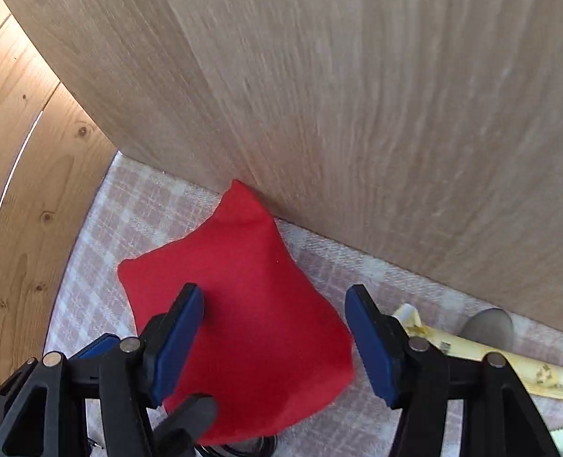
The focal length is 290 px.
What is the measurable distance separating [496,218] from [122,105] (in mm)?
187

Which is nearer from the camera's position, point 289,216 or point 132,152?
point 289,216

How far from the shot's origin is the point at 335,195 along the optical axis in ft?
0.367

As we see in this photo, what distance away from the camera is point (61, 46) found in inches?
4.07

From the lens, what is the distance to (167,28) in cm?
6.8

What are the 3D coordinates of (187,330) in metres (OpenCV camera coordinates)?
(-0.034, 0.038, 0.096)

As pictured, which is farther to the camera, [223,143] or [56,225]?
[56,225]

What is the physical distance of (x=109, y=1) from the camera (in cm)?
6.2

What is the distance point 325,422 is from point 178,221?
6.31 inches

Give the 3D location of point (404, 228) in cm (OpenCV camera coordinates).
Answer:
(4.8, 0.1, 10.5)

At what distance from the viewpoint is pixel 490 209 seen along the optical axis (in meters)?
0.067

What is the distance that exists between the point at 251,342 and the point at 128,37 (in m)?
0.131

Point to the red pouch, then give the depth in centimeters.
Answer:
[254, 323], 11.3 centimeters

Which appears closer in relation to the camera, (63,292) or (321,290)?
(321,290)

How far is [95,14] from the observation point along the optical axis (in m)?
0.071

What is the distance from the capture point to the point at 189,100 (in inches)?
4.02

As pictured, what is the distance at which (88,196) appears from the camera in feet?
0.776

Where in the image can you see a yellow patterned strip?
(528,369)

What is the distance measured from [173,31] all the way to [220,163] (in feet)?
0.258
